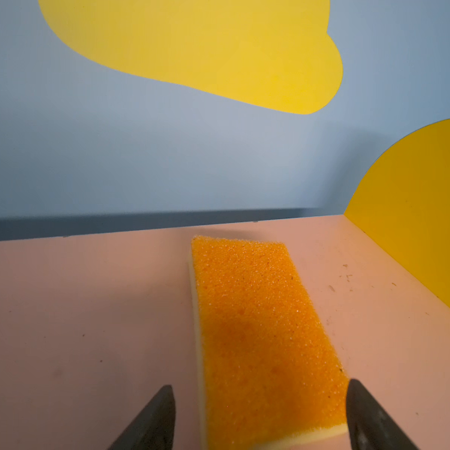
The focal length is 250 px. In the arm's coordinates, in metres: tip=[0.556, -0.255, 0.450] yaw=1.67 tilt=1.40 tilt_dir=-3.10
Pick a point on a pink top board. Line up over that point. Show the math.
Pink top board: pixel (21, 311)
Going straight down, the gripper lands at: (246, 414)
Error right in the picture ≈ -0.110 m
Error up in the picture ≈ 0.038 m
Picture right, in the arm's axes = (cos(yaw), sin(yaw)) = (cos(1.67), sin(1.67)) = (-0.099, 0.995)
Picture up, in the arm's axes = (-sin(yaw), cos(yaw)) = (-0.995, -0.099)
Move = error right × picture right + error up × picture up = -0.110 × (-0.099, 0.995) + 0.038 × (-0.995, -0.099) = (-0.027, -0.113) m
New position = tip + move = (0.556, -0.255) + (-0.027, -0.113) = (0.529, -0.368) m
Length of the move = √((-0.027)² + (-0.113)²) = 0.116 m
Already lined up (within 0.02 m)? 0.116 ≥ 0.02, so no
